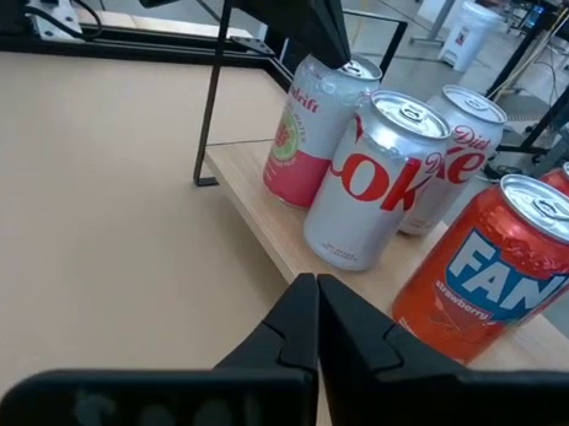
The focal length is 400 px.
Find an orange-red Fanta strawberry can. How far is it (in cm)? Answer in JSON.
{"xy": [508, 257], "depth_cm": 19.6}
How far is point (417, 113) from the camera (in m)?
0.254
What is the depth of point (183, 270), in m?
0.323
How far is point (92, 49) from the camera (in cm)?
54.5
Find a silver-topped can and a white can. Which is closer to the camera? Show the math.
Silver-topped can: at (390, 152), depth ≈ 23.7 cm
White can: at (474, 116), depth ≈ 28.9 cm
Depths: 23.7 < 28.9
Answer: silver-topped can
